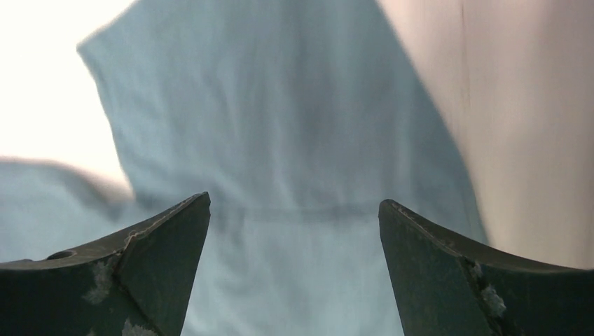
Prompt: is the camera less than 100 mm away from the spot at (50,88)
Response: No

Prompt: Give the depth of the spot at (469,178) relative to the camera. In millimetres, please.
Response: 177 mm

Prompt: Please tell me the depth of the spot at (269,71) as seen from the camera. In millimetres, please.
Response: 187 mm

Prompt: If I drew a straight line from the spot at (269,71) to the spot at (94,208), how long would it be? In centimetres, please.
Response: 18.3 cm

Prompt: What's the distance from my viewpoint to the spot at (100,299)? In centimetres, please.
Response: 6.8 cm

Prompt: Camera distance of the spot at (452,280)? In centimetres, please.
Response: 7.8 cm

